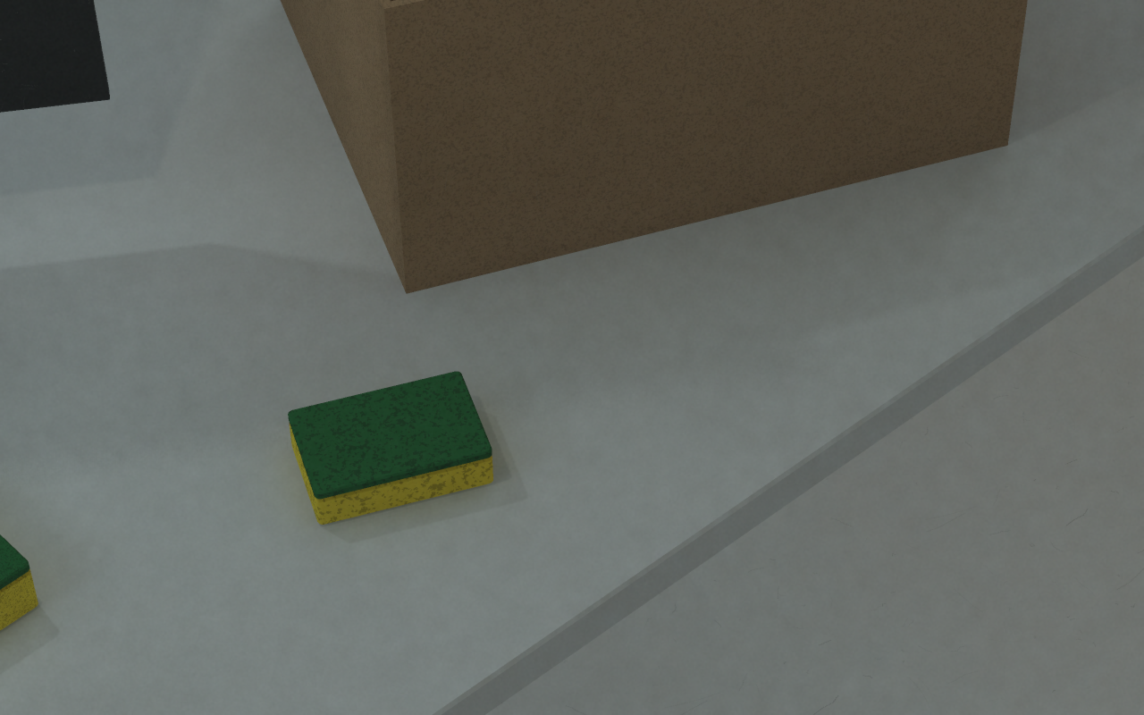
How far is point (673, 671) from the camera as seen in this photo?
2.37 m

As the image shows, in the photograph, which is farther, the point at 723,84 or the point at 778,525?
the point at 778,525

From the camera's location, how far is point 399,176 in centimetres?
160.0

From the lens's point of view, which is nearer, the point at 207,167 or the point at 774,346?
the point at 774,346

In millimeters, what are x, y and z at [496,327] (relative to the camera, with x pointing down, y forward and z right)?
(-18, 1647, -45)

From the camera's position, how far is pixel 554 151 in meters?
1.63

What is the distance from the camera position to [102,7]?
186.3 cm

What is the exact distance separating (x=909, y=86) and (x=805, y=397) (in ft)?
0.72

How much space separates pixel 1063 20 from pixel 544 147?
421mm

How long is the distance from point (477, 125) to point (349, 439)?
0.652ft

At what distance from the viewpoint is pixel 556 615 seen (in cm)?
149.5

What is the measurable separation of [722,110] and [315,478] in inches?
13.36

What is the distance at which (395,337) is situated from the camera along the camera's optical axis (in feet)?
5.39

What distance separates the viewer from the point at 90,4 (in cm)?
157.2

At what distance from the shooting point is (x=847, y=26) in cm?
163.5

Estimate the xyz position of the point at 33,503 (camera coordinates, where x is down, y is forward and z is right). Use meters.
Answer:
(0.083, 1.555, -0.304)
